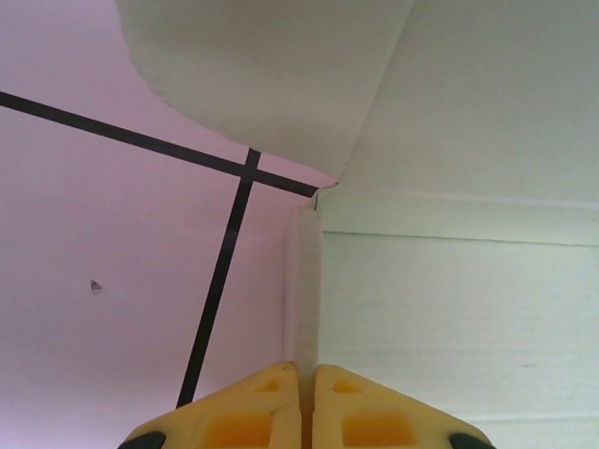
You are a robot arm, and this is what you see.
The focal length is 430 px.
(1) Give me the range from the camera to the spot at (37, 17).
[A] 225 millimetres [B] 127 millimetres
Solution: B
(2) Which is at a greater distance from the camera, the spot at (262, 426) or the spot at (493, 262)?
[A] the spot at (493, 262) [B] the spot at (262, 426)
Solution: A
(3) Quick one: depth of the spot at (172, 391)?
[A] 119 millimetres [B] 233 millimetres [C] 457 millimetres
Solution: A
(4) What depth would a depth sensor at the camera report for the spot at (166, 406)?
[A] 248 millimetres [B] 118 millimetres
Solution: B
